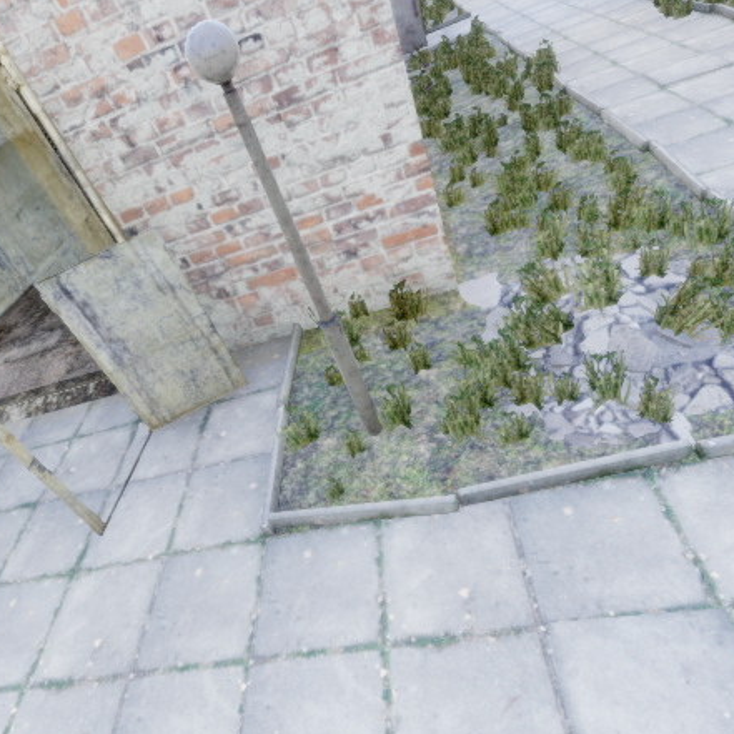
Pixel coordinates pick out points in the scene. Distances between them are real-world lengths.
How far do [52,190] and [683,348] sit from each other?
19.8 ft

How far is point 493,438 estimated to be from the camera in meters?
4.43

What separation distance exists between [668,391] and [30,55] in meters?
6.23

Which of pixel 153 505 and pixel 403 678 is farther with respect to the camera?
pixel 153 505

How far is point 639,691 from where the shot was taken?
3007 mm

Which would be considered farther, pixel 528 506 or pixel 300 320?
pixel 300 320

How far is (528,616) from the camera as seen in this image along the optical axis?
3.47m

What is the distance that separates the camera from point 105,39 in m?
4.69

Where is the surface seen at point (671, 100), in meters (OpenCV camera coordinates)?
(4.57, -4.04, 8.52)

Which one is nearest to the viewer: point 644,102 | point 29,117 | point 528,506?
point 528,506

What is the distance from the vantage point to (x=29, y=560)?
5142mm

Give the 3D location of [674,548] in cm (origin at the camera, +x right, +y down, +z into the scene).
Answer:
(193, 115, 355)

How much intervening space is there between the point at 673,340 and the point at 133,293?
486 cm

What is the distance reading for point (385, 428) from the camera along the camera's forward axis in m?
5.08

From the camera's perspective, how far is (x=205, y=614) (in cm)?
412

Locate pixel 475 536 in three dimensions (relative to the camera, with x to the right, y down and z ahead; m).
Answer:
(0.78, 1.25, 3.99)

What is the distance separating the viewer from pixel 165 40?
15.5ft

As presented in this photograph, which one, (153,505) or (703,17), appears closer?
(153,505)

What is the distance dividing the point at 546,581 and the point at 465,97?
36.6 ft

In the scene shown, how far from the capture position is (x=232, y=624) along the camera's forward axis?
3.99 m

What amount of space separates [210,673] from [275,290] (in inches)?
162

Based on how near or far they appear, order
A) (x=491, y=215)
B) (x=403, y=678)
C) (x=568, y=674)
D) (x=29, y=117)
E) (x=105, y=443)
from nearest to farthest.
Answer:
(x=568, y=674)
(x=403, y=678)
(x=29, y=117)
(x=105, y=443)
(x=491, y=215)

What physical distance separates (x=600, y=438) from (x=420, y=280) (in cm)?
288
